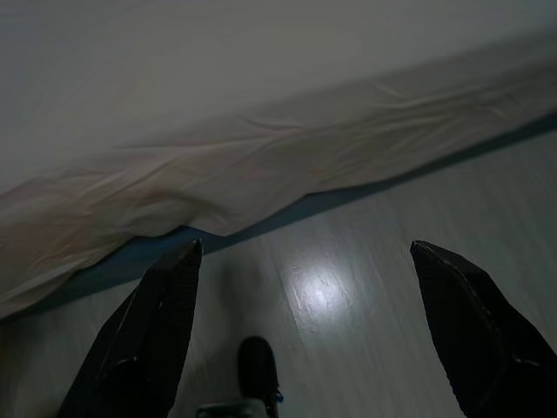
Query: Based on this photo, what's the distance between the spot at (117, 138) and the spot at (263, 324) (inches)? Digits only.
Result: 18.8
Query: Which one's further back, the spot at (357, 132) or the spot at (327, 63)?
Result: spot at (357, 132)
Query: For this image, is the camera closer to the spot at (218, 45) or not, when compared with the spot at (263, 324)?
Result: yes
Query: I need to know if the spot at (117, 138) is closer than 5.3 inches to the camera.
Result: no
